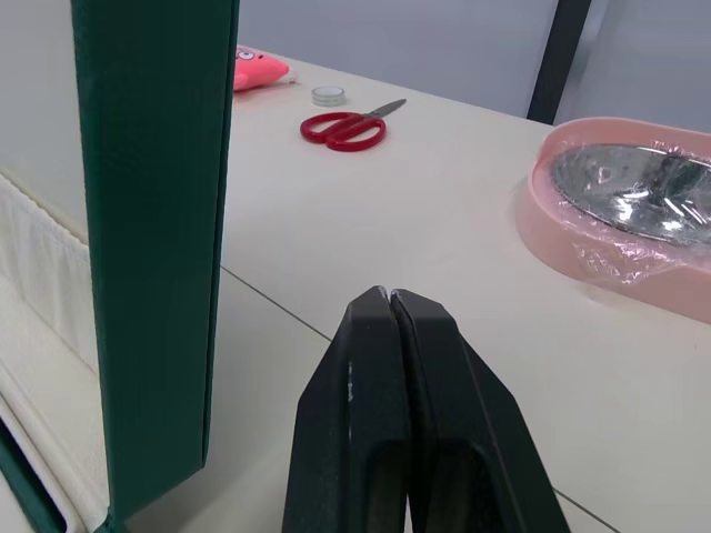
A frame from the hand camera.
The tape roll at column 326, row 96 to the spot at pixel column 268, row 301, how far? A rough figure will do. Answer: 33 centimetres or so.
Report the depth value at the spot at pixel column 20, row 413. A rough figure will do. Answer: Somewhere near 13 centimetres.
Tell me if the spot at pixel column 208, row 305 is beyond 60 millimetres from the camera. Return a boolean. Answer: True
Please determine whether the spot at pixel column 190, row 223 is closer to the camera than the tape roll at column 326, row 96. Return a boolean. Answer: True
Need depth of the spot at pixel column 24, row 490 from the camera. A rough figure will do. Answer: Close to 11 centimetres.
